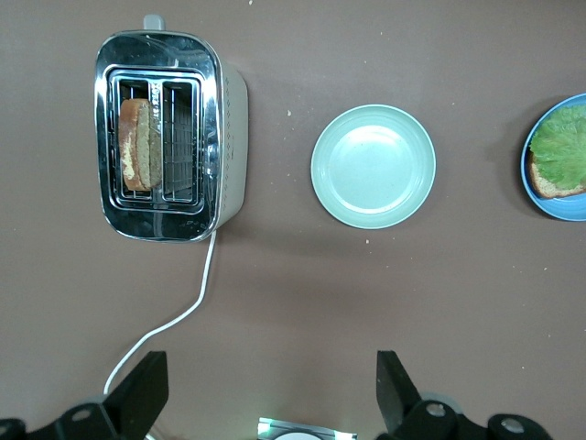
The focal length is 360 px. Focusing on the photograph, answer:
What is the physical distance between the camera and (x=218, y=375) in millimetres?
689

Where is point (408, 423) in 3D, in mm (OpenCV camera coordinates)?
(32, 56, 100)

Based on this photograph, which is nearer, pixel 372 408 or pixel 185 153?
pixel 185 153

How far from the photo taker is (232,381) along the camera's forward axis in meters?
0.690

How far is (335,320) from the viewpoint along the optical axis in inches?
25.65

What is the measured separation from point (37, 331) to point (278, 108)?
635 mm

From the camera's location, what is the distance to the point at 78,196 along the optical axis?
0.630m

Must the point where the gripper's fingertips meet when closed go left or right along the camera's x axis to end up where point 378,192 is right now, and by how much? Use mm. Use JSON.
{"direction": "right", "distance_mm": 148}

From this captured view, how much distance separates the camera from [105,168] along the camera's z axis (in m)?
0.428

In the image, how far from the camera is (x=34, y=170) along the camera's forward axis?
2.046 feet

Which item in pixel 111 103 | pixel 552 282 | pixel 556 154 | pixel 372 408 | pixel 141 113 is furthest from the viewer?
pixel 372 408

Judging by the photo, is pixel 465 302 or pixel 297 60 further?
pixel 465 302

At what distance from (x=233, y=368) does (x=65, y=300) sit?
347 mm

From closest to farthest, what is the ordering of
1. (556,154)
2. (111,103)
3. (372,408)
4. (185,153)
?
(111,103) → (185,153) → (556,154) → (372,408)

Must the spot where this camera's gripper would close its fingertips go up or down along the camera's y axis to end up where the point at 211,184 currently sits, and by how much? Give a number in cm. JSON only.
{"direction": "up", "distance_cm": 11.0}

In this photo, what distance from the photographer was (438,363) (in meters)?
0.658

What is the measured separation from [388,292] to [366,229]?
0.124 meters

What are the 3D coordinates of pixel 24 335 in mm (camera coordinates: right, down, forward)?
(-537, 219, 694)

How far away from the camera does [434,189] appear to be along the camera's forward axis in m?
0.594

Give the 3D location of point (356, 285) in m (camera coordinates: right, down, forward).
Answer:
(0.108, 0.110, 0.636)

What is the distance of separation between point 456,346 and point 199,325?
0.480 meters

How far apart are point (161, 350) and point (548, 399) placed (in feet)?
2.425

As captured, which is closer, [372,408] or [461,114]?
[461,114]

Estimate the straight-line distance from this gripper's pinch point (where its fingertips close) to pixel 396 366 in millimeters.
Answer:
58

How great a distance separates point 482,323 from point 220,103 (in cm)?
57.8

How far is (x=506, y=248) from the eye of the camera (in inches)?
23.92

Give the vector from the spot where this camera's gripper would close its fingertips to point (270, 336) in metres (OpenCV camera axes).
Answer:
(-0.038, 0.150, 0.502)
